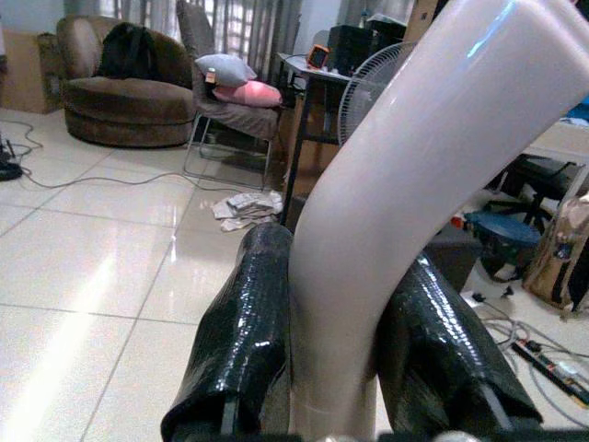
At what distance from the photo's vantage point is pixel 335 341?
0.230 feet

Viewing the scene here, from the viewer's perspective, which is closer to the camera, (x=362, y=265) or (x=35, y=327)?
(x=362, y=265)

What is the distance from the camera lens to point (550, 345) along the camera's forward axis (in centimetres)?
123.5

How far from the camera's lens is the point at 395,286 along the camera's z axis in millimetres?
65

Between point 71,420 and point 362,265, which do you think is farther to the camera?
point 71,420

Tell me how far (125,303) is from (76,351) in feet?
0.594

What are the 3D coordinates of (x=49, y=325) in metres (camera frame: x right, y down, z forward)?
(-0.607, 0.266, 0.916)

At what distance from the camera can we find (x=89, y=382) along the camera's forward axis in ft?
2.651

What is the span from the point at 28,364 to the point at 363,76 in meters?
1.056

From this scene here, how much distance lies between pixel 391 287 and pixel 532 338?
1.474 metres

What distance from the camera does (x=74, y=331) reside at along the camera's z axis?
0.914 m

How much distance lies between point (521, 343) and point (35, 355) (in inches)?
53.42

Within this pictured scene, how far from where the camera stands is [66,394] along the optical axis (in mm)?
778

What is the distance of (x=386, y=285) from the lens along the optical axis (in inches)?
2.54

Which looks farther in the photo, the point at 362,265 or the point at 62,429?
the point at 62,429

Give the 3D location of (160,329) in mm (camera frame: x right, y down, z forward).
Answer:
(-350, 290, 967)

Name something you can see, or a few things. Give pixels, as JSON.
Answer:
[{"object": "pale dustpan handle", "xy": [406, 212]}]

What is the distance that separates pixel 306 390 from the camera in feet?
0.249
